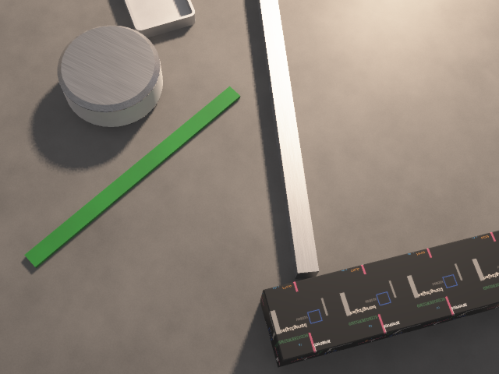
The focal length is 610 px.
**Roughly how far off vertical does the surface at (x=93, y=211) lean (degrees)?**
Roughly 89 degrees.

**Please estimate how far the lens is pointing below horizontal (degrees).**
Roughly 67 degrees.

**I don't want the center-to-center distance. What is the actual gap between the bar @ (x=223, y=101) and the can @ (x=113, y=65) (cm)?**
Roughly 2.8 centimetres.

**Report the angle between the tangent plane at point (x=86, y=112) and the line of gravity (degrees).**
Roughly 0 degrees.

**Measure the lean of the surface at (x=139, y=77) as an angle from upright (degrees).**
Roughly 90 degrees.

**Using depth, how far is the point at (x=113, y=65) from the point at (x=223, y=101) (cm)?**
Roughly 9.7 centimetres.

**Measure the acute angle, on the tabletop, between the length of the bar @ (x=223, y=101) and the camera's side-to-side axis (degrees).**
Roughly 45 degrees.

